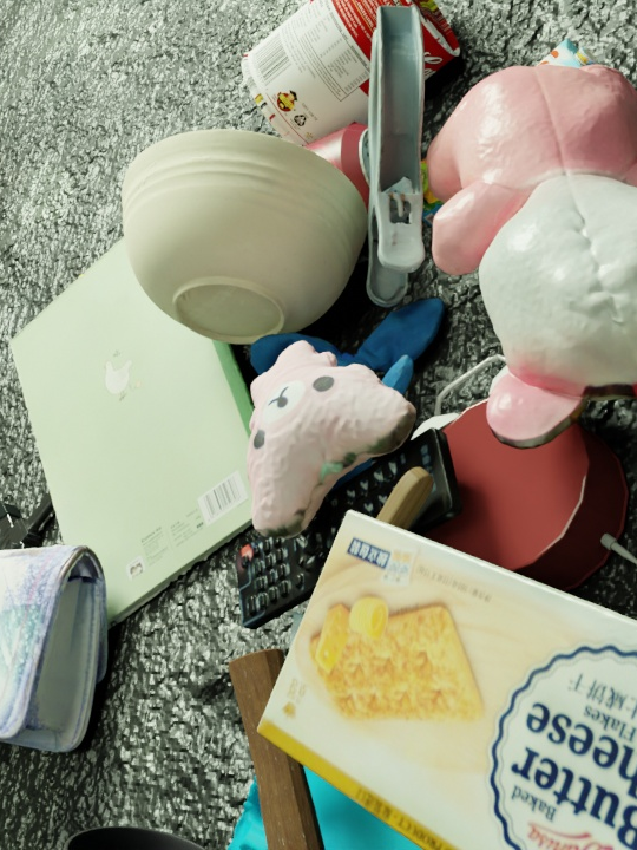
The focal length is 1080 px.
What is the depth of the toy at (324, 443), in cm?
54.2
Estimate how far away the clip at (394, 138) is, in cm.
58.6
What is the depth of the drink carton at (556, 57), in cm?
62.4
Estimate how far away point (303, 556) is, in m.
0.53
